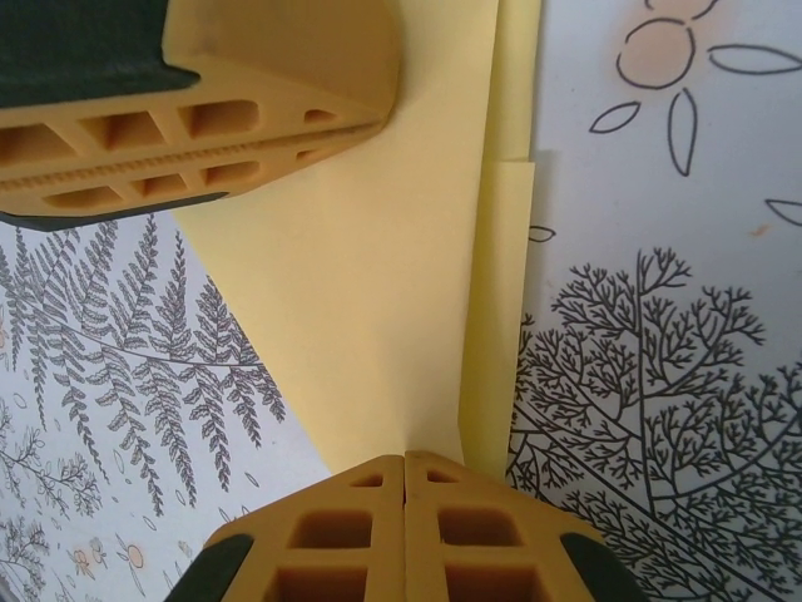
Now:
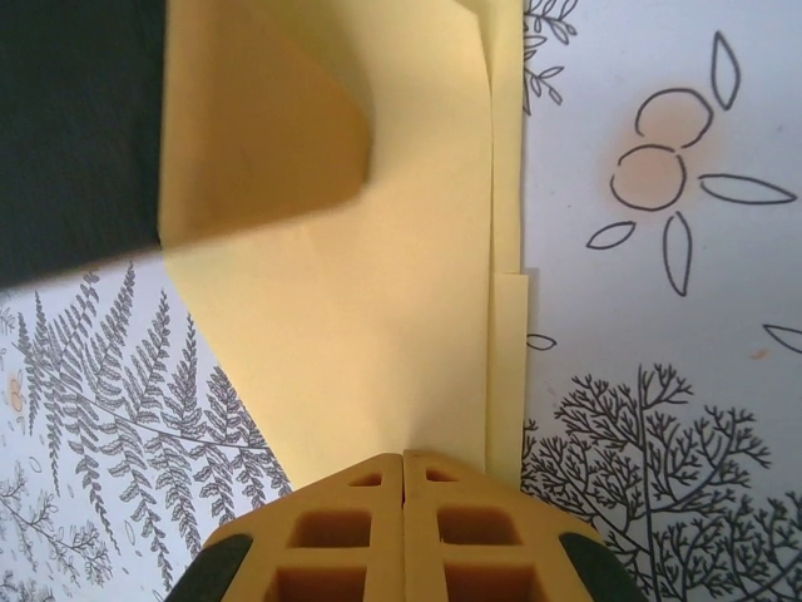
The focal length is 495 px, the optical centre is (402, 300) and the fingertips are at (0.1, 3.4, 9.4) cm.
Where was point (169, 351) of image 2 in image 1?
[157, 273]
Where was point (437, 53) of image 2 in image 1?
out of view
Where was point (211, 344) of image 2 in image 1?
[202, 261]
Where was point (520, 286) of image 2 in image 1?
[526, 175]
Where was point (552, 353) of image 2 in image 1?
[551, 244]
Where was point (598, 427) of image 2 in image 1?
[595, 316]
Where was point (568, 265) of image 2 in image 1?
[569, 153]
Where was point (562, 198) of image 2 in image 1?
[566, 82]
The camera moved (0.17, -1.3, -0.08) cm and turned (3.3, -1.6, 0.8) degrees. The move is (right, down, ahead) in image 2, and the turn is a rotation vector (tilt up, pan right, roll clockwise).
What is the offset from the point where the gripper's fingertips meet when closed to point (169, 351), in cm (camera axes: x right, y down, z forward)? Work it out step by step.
Match in image 1: (157, 273)
Lens distortion: small
Corrected for the turn = (157, 273) rotated by (-3.3, 1.6, -0.8) degrees = (174, 305)
Disparity in y = 305 - 351 = -46 px
Pixels from centre = 305 - 300 = 5 px
Depth = (focal length · move down - pixels from centre · move ahead) / disparity = (495 · (-1.3) - 5 · (-0.08)) / (-46) = (-643.5 - (-0.4)) / (-46) = -643.1 / (-46) = 14.0 cm
Right of the camera = (x - centre x) · depth / focal length = (169 - 402) · 14.0 / 495 = -6.6 cm
Down from the camera = (y - centre y) · depth / focal length = (351 - 300) · 14.0 / 495 = 1.4 cm
Offset = (right, down, depth) - fingertips = (-6.6, 1.4, 14.0) - (0.1, 3.4, 9.4) = (-6.7, -2.0, 4.6) cm
Would closing now pinch that exact spot? no
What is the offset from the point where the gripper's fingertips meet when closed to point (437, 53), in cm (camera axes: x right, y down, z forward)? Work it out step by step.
Match in image 1: out of view, so can't triangulate
Depth ≈ 8.0 cm
Right of the camera = (x - centre x) · depth / focal length = (437 - 402) · 8.0 / 495 = 0.6 cm
Down from the camera = (y - centre y) · depth / focal length = (53 - 300) · 8.0 / 495 = -4.0 cm
Offset = (right, down, depth) - fingertips = (0.6, -4.0, 8.0) - (0.1, 3.4, 9.4) = (0.5, -7.4, -1.4) cm
Would closing now pinch that exact spot? no
